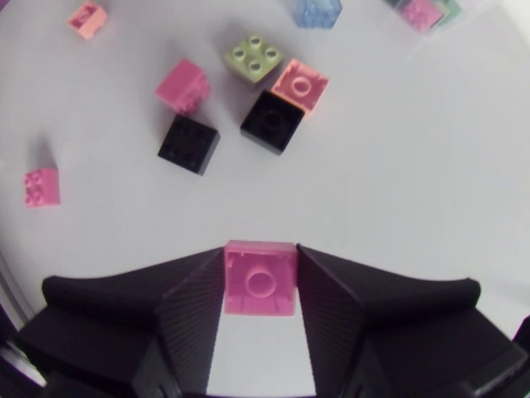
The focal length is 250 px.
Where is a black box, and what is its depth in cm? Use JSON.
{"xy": [273, 119], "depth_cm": 16.1}
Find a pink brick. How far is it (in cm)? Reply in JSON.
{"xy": [261, 261], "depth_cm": 9.5}
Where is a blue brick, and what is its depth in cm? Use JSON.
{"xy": [317, 12], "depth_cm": 16.4}
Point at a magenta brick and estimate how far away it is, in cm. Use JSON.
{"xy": [182, 90], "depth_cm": 14.6}
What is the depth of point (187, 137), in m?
0.157
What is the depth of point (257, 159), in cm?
17.8
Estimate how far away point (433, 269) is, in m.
0.185
